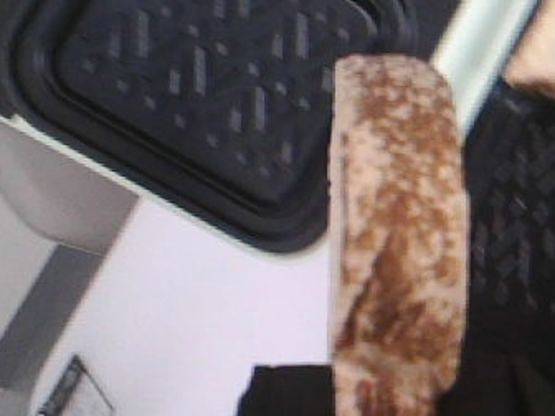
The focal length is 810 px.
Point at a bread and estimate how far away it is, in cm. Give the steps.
Pixel: (397, 185)
Endpoints: (331, 333), (461, 333)
Span in pixels = 461 − 331 = 130 px
Actual span ≈ 1.7 cm
Distance = focal length × actual span / span in pixels = 810 × 1.7 / 130 = 10.6 cm
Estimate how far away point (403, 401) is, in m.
0.107
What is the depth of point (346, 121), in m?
0.118
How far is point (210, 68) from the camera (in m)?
0.318
